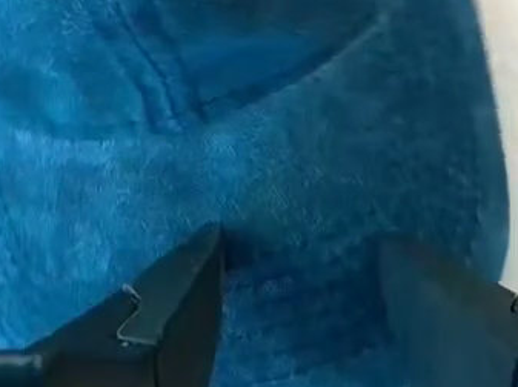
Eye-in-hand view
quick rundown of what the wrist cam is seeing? A blue, soft-looking fabric item with visible seams fills most of the view, with a pale surface showing along the right. Two dark gripper fingers come in from the lower corners.
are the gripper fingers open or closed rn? open
alignment move for the brim at (297, 347)? 0.004 m left, then 0.020 m down
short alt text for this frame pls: Gripper over blue seamed fabric
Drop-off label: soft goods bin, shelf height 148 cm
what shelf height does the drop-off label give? 148 cm
